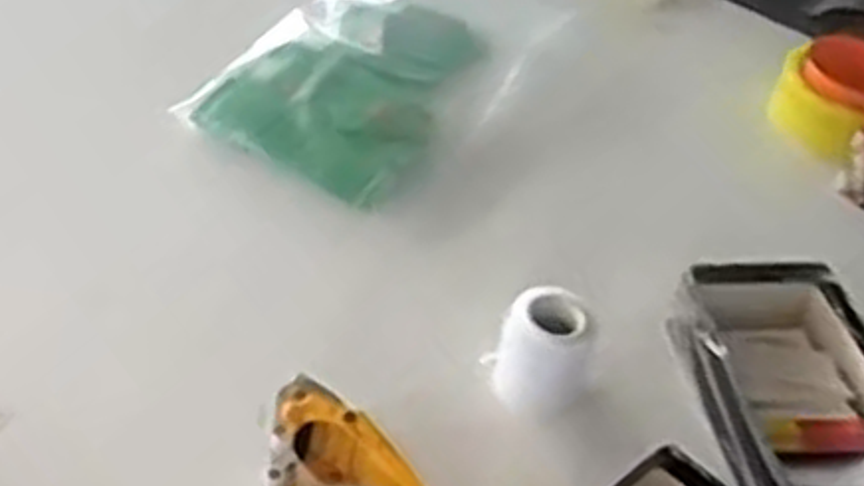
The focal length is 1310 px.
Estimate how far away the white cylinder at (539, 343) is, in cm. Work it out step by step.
Edges: (541, 286), (540, 417)
Physical span ≈ 8.3 cm
Span in the image = sqrt((541 - 540)^2 + (417 - 286)^2) = 131 px
Distance = focal length * physical span / span in the image = 1310 * 8.3 / 131 = 83.0 cm
